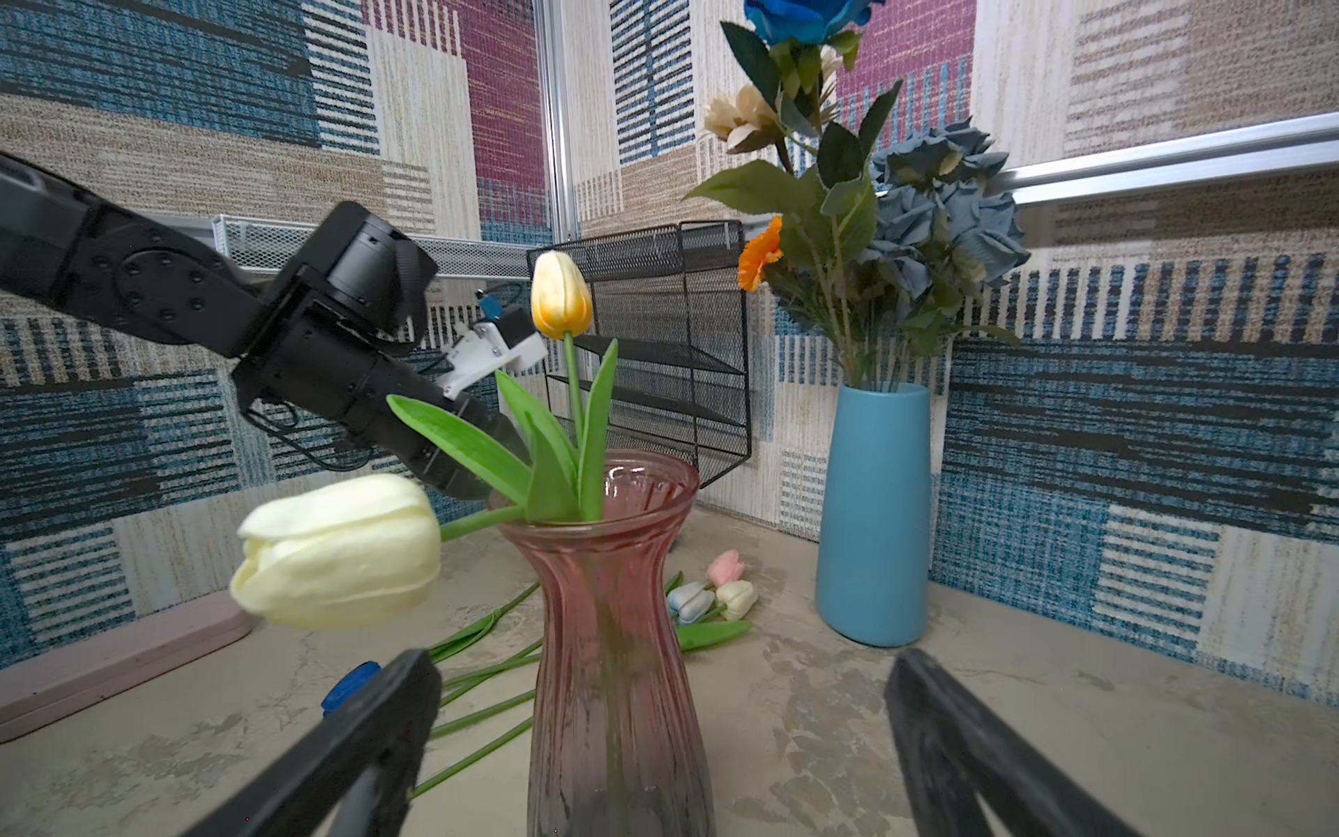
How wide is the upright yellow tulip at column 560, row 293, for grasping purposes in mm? 32
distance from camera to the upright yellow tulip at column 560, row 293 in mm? 253
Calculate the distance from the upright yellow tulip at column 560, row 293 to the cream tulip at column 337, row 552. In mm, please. 175
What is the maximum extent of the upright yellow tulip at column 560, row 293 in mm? 47
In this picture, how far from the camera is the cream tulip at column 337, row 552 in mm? 103
